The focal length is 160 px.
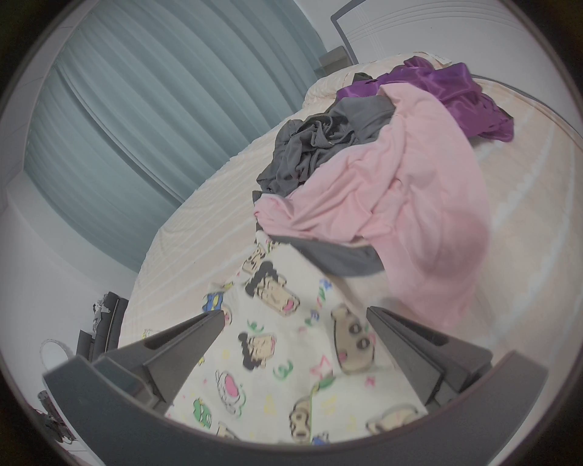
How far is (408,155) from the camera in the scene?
114 mm

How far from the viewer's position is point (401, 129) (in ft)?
0.376

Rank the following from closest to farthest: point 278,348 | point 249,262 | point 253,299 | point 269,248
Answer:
point 278,348, point 253,299, point 269,248, point 249,262

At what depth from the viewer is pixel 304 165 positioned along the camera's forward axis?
20.0 cm

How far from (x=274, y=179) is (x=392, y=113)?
210 millimetres

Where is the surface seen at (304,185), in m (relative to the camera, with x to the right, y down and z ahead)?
(0.016, -0.055, 0.178)

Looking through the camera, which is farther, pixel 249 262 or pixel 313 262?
pixel 249 262

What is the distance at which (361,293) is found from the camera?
0.132m

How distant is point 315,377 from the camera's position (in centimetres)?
10.4

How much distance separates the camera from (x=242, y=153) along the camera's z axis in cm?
77.7

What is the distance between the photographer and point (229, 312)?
0.560 feet

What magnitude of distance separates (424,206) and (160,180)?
5.474ft

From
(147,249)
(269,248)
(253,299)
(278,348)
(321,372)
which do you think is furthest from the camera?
(147,249)

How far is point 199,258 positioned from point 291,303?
0.996 feet

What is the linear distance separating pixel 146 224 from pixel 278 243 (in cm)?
189.7

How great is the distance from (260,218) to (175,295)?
31.4 cm

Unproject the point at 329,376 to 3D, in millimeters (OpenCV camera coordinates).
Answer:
(32, 117, 99)

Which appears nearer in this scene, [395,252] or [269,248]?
[395,252]

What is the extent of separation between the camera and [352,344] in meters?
0.096

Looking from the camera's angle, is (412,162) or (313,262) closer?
(412,162)

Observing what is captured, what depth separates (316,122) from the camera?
207mm

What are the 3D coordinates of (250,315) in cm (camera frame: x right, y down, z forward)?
(-4.6, 9.2, 16.0)

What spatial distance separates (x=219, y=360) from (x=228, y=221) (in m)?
0.289
